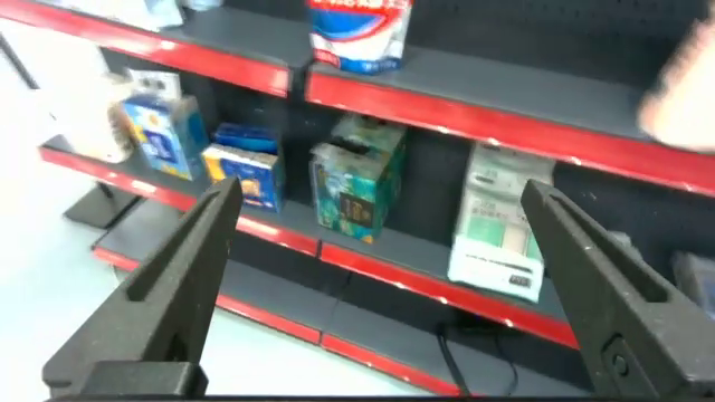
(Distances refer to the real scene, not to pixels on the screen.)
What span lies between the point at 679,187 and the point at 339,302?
0.822 m

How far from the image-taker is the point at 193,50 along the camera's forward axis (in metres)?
0.548

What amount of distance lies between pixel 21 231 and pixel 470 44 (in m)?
1.672

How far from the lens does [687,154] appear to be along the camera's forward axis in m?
0.408

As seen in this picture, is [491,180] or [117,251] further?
[117,251]

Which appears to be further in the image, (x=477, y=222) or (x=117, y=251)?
(x=117, y=251)

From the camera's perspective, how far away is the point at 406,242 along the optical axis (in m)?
0.793

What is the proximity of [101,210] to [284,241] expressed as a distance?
1036mm

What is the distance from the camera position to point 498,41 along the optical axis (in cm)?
59.1

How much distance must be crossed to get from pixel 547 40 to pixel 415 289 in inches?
19.82

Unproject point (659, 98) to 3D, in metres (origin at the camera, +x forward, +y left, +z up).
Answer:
(0.421, -0.345, 0.126)

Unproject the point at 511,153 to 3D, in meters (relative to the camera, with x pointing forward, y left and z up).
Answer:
(0.770, -0.318, 0.114)

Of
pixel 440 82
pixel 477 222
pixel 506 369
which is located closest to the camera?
pixel 440 82

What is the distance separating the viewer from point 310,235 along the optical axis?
0.792 m

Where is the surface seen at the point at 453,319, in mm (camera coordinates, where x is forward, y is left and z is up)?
(1047, -266, -321)

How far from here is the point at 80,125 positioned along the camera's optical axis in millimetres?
874

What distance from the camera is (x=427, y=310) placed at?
1060 mm

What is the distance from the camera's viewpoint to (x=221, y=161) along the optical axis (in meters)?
0.765

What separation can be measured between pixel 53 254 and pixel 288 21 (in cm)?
128.3

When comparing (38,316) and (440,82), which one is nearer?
(440,82)

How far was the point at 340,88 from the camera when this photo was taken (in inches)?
19.95

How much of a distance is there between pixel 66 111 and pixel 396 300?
97.2 cm

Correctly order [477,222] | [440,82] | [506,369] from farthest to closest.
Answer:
[506,369] → [477,222] → [440,82]
